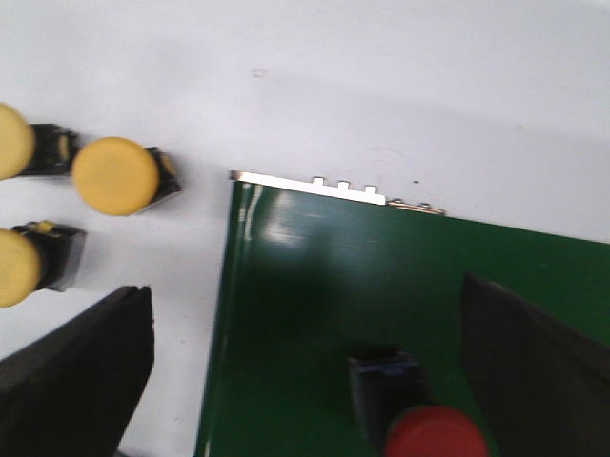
Comparing the spot at [304, 145] and the spot at [238, 416], the more distant object is the spot at [304, 145].
The distance between the camera and the spot at [319, 63] comes out to 30.8 cm.
The spot at [304, 145] lies at a distance from the spot at [474, 28] of about 14.2 cm.
Relative to the camera, the spot at [474, 28] sits at a depth of 32.1 cm.
From the viewpoint of this photo, the spot at [248, 116] is 30.2 cm away.
